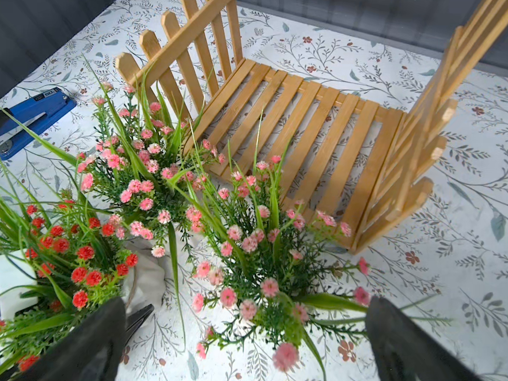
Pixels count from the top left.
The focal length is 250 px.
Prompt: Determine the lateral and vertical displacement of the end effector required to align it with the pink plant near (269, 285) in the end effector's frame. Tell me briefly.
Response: It's 1.0 cm to the right and 3.4 cm down.

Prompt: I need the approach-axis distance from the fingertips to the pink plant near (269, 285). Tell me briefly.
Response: I'd say 4.2 cm.

